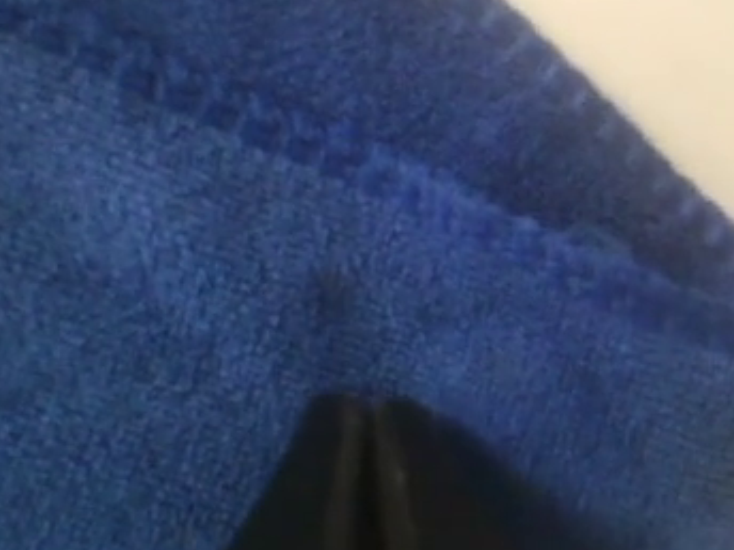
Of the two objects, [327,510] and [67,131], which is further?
[67,131]

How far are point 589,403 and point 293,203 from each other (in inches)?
1.65

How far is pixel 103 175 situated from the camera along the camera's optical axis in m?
0.122

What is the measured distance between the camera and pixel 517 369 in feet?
0.406

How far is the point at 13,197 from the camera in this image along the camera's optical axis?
0.400 feet

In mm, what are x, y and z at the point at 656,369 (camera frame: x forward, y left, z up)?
(123, -34, -11)

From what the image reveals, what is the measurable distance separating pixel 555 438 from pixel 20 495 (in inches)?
2.52

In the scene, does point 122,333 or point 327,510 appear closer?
point 327,510

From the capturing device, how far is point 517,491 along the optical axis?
0.125 m

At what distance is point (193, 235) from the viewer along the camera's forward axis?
0.123 m

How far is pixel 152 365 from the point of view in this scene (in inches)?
4.97

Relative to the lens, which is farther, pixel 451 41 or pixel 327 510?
pixel 451 41

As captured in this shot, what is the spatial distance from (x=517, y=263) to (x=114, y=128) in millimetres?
50

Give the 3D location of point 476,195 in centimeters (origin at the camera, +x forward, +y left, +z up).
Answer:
(12.5, -1.3, 1.0)

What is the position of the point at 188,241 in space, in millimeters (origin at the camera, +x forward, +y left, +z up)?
(123, 21, 4)

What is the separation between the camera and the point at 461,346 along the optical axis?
125mm

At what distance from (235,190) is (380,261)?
1.9cm

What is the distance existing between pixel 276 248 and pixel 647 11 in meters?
0.055

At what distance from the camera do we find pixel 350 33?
0.402 ft

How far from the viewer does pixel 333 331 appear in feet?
0.413
